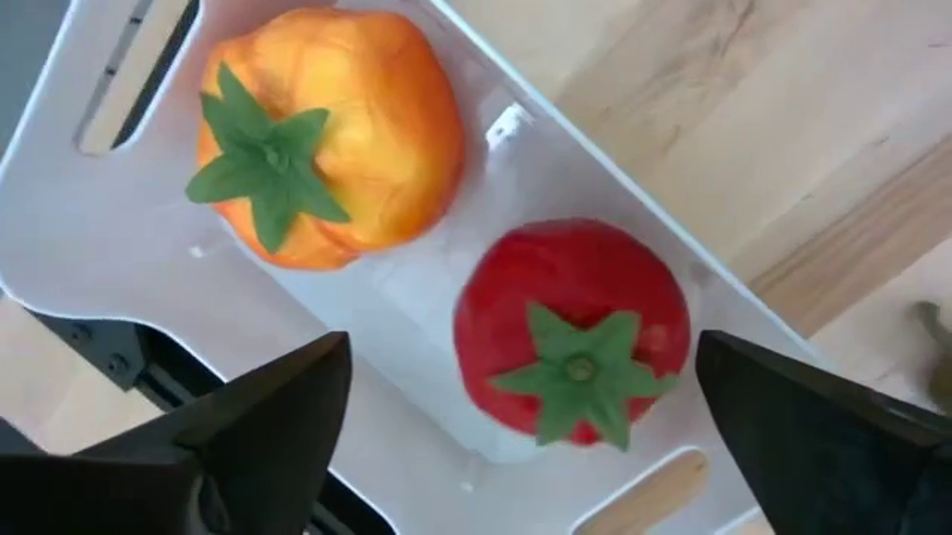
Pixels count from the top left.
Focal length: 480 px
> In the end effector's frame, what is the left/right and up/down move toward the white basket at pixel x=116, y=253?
128 millimetres to the left; 9 millimetres up
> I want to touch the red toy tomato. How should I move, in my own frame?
14 millimetres to the right; 1 millimetre up; 15 millimetres forward
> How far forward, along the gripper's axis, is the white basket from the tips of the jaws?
50 millimetres
